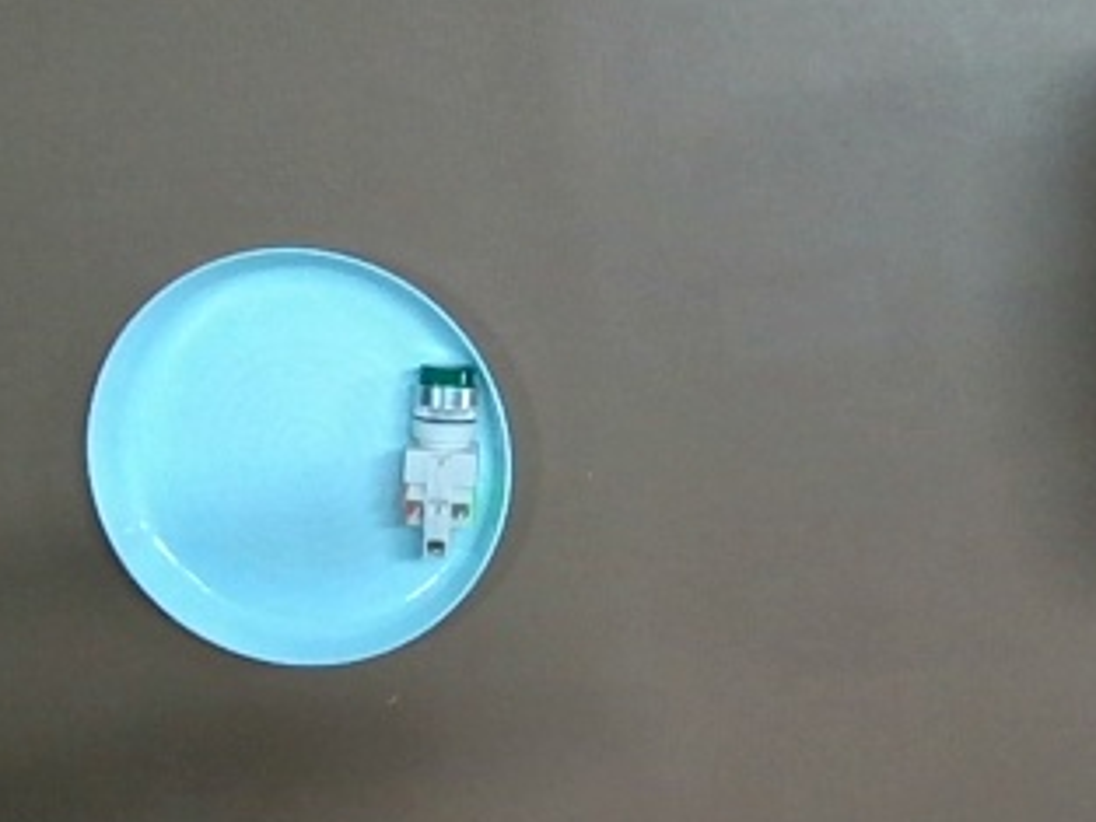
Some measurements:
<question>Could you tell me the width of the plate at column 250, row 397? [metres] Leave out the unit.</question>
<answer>0.185</answer>
